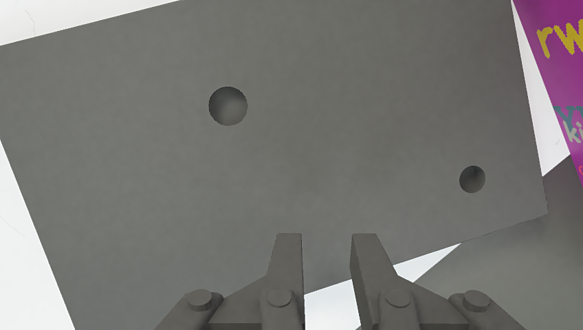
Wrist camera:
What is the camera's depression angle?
79°
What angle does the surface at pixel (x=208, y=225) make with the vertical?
90°
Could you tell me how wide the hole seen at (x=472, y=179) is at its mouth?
0.009 m
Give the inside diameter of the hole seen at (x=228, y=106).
0.011 m
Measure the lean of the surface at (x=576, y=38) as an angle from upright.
0°
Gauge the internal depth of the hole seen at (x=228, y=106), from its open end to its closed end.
0.004 m
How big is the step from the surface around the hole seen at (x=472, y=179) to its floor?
0.006 m
